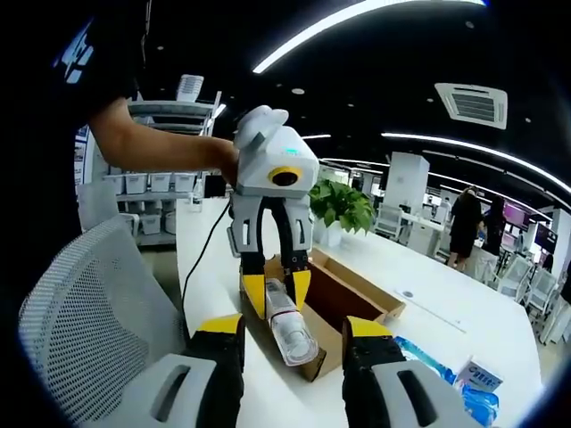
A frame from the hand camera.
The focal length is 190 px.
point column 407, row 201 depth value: 4.79 m.
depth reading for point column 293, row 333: 0.13 m.
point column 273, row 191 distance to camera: 0.18 m.
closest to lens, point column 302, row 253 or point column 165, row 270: Point column 302, row 253.
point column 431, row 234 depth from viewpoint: 2.48 m.
